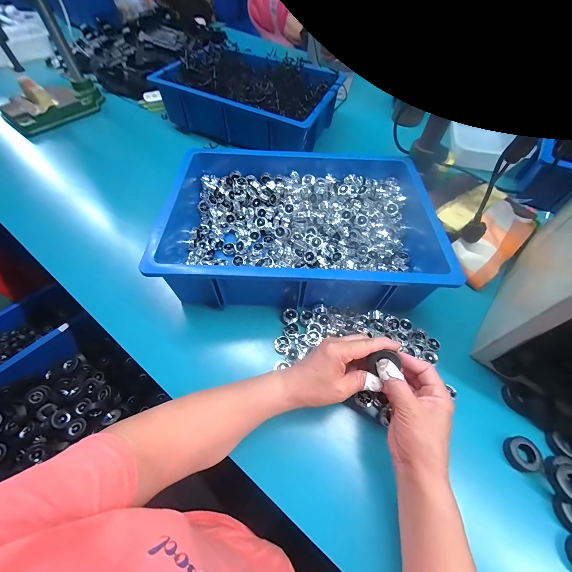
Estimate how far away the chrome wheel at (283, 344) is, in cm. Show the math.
Edges: (282, 335), (282, 355)
Physical span: about 3.0 cm
Apparent span = 355 - 335 = 20 px
Focal length: about 260 px
Distance from the camera = focal length * physical span / apparent span = 260 * 3.0 / 20 = 39.0 cm
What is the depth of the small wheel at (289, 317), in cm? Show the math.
Edges: (281, 316), (298, 316)
Physical span: about 2.8 cm
Apparent span = 298 - 281 = 17 px
Distance from the camera = focal length * physical span / apparent span = 260 * 2.8 / 17 = 42.8 cm
